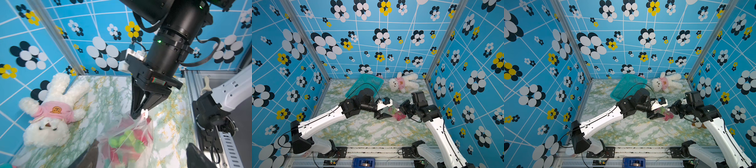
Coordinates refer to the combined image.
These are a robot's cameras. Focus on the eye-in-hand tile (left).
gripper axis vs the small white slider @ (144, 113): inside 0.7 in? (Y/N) N.
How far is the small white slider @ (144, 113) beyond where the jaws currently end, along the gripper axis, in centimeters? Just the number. 9.3
